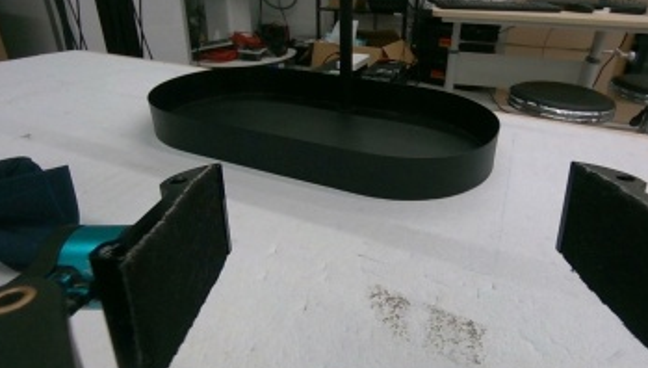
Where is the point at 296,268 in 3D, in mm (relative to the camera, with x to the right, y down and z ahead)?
(-13, 41, 200)

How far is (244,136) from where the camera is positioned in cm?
28.1

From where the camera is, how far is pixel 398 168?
24.3 centimetres

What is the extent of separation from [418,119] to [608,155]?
158 mm

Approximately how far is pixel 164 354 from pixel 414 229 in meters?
0.170

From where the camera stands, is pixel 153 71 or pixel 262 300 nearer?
pixel 262 300

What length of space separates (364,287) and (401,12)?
3.044 metres

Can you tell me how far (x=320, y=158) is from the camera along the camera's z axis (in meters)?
0.262

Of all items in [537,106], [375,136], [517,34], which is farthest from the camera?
[517,34]

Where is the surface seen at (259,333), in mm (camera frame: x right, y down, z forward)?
(-26, 60, 166)

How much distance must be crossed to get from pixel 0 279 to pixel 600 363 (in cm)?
25.8

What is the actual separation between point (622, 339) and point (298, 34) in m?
3.782

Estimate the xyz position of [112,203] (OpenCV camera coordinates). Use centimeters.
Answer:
(-12.8, 1.2, 25.3)

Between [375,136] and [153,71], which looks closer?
[375,136]

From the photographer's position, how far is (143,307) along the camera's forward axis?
0.222 ft

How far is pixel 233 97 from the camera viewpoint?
0.427m

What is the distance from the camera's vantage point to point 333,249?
21.1 centimetres

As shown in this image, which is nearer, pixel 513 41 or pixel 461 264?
pixel 461 264

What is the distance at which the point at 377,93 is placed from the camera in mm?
386

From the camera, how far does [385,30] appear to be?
9.669 feet

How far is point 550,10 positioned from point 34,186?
157.3 centimetres

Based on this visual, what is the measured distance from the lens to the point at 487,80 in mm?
1789

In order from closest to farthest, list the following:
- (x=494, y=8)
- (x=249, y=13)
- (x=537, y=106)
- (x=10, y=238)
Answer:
(x=10, y=238) → (x=537, y=106) → (x=494, y=8) → (x=249, y=13)
